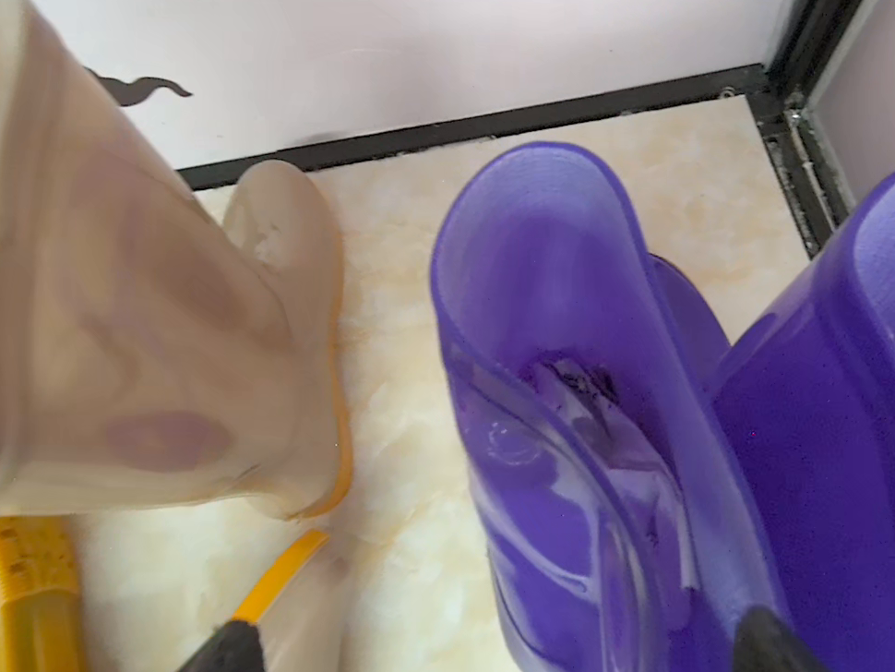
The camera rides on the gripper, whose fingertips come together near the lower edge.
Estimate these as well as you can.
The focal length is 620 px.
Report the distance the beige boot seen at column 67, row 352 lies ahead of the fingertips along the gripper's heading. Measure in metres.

0.089 m.

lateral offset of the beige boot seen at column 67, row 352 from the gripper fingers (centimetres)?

12.5 cm left.

